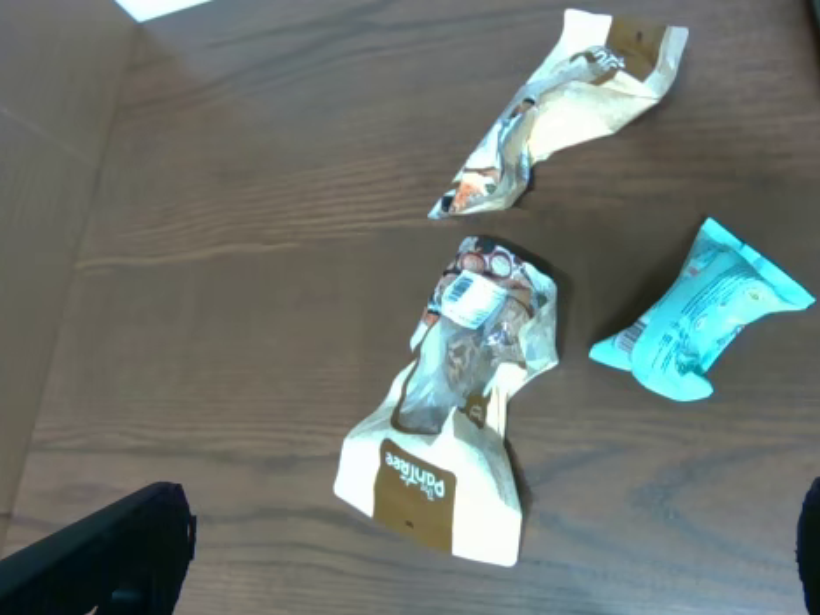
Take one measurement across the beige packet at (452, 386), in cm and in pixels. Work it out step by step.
Real span ≈ 22.4 cm
Edge pixels: (421, 542), (483, 236)
Span in the image = √((483 - 421)² + (542 - 236)²) = 312 px
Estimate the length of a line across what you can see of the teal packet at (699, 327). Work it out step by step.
Real span ≈ 11.5 cm
Edge pixels: (647, 387), (762, 257)
Span in the image = √((762 - 647)² + (387 - 257)²) = 174 px
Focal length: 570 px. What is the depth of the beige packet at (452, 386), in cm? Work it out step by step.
Distance from the camera = focal length × real span / span in the image = 570 × 22.4 / 312 = 40.9 cm
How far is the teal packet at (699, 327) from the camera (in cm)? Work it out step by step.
Distance from the camera = focal length × real span / span in the image = 570 × 11.5 / 174 = 37.7 cm
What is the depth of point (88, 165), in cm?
65.4
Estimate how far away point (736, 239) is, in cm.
38.7
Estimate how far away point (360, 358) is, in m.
0.471
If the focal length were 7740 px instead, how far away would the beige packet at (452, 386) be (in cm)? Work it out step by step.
Distance from the camera = focal length × real span / span in the image = 7740 × 22.4 / 312 = 555.7 cm
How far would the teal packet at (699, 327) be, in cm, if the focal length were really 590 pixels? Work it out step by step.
Distance from the camera = focal length × real span / span in the image = 590 × 11.5 / 174 = 39.0 cm
